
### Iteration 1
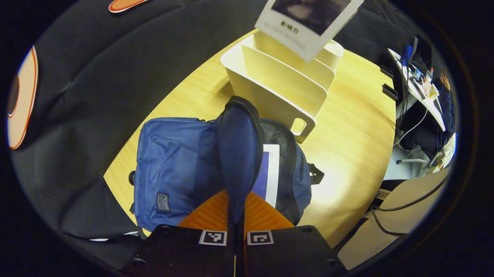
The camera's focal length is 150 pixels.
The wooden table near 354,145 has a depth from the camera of 38.5 centimetres.

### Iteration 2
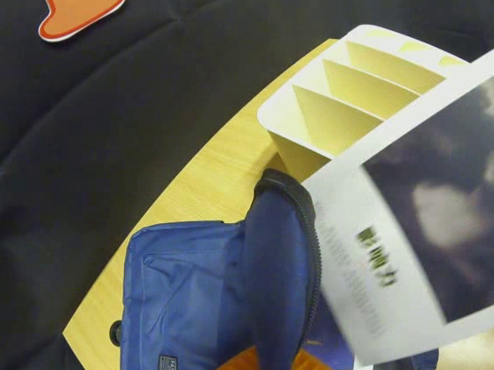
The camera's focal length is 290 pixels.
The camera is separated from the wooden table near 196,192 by 56.5 centimetres.
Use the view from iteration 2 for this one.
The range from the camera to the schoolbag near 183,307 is 33.0 centimetres.
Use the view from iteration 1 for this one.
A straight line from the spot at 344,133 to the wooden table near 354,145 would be 5.8 centimetres long.
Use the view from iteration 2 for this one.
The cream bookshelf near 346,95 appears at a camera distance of 41.7 centimetres.
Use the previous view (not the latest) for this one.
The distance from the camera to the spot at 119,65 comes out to 21.6 centimetres.
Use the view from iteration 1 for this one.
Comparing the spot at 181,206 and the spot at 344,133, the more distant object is the spot at 344,133.
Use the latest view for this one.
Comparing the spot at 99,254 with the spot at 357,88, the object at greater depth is the spot at 99,254.
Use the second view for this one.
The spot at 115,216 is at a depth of 49.5 centimetres.
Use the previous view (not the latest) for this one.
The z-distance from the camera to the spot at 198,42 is 40.2 centimetres.
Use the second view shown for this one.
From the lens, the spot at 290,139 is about 33.1 centimetres away.
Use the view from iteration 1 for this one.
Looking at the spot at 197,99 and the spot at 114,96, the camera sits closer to the spot at 114,96.
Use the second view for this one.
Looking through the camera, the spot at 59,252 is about 40.3 centimetres away.
